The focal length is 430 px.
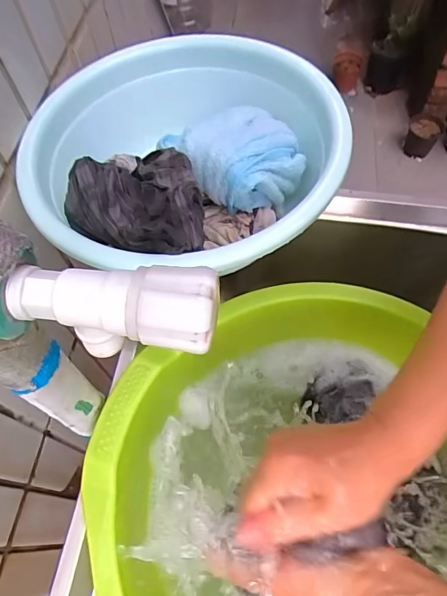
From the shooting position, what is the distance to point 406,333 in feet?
1.476

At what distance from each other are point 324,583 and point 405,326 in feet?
0.856

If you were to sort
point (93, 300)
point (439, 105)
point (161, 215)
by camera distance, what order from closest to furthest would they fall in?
point (93, 300) < point (161, 215) < point (439, 105)

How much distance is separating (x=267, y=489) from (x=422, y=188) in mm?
1554

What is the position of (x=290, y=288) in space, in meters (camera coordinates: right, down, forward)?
(0.071, -0.011, 0.450)

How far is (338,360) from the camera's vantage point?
50.7 cm

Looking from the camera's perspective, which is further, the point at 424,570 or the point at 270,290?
the point at 270,290

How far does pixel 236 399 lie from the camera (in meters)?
0.499

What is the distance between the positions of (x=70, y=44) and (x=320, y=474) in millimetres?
559

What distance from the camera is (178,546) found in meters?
0.326

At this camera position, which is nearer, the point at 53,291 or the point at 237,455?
the point at 53,291

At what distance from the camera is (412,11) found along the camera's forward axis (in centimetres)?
153.2

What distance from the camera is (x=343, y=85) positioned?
1.681 metres

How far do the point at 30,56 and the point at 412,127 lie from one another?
1.384 meters

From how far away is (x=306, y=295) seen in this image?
0.448 m

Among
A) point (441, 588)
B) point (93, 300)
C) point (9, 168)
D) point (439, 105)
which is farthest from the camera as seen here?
point (439, 105)

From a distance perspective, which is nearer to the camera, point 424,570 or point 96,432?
point 424,570

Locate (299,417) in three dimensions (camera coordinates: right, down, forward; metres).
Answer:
(0.073, 0.115, 0.410)

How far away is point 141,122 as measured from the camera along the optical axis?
0.593 metres

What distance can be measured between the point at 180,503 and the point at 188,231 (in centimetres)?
22.1

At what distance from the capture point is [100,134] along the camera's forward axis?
0.599 m

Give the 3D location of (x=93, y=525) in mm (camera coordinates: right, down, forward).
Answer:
(-109, 190, 356)

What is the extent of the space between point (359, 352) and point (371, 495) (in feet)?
0.789
